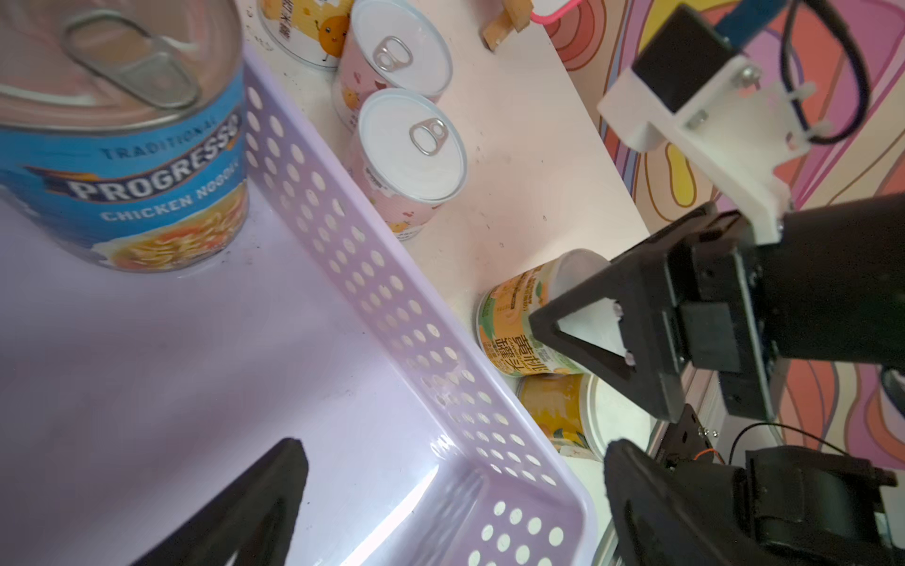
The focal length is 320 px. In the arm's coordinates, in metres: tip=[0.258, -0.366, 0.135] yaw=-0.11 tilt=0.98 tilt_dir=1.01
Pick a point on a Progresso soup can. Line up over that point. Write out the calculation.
Progresso soup can: pixel (124, 99)
Going straight down, the gripper lands at: (347, 435)
Error right in the picture ≈ -0.099 m
Error up in the picture ≈ 0.086 m
Picture right, in the arm's axes = (cos(yaw), sin(yaw)) = (cos(-0.11), sin(-0.11)) = (0.994, -0.110)
Picture up, in the arm's axes = (-sin(yaw), cos(yaw)) = (0.110, 0.994)
Move = error right × picture right + error up × picture up = -0.099 × (0.994, -0.110) + 0.086 × (0.110, 0.994) = (-0.089, 0.096) m
New position = tip + move = (0.258, -0.366) + (-0.089, 0.096) = (0.169, -0.270) m
Length of the move = √((-0.089)² + 0.096²) = 0.131 m
Lined up to begin with (within 0.02 m)? 0.131 ≥ 0.02, so no
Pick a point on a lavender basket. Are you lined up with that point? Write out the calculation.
Lavender basket: pixel (303, 338)
Going straight down, the gripper lands at: (347, 435)
Error right in the picture ≈ -0.032 m
Error up in the picture ≈ 0.050 m
Picture right, in the arm's axes = (cos(yaw), sin(yaw)) = (cos(-0.11), sin(-0.11)) = (0.994, -0.110)
Picture up, in the arm's axes = (-sin(yaw), cos(yaw)) = (0.110, 0.994)
Move = error right × picture right + error up × picture up = -0.032 × (0.994, -0.110) + 0.050 × (0.110, 0.994) = (-0.026, 0.053) m
New position = tip + move = (0.258, -0.366) + (-0.026, 0.053) = (0.232, -0.313) m
Length of the move = √((-0.026)² + 0.053²) = 0.059 m
Lined up (within 0.02 m)? 0.059 ≥ 0.02, so no
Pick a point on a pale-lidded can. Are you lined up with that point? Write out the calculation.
Pale-lidded can: pixel (407, 160)
Going straight down, the gripper lands at: (347, 435)
Error right in the picture ≈ 0.002 m
Error up in the picture ≈ 0.145 m
Picture right, in the arm's axes = (cos(yaw), sin(yaw)) = (cos(-0.11), sin(-0.11)) = (0.994, -0.110)
Picture up, in the arm's axes = (-sin(yaw), cos(yaw)) = (0.110, 0.994)
Move = error right × picture right + error up × picture up = 0.002 × (0.994, -0.110) + 0.145 × (0.110, 0.994) = (0.018, 0.144) m
New position = tip + move = (0.258, -0.366) + (0.018, 0.144) = (0.276, -0.222) m
Length of the move = √(0.018² + 0.144²) = 0.145 m
Lined up (within 0.02 m)? 0.145 ≥ 0.02, so no
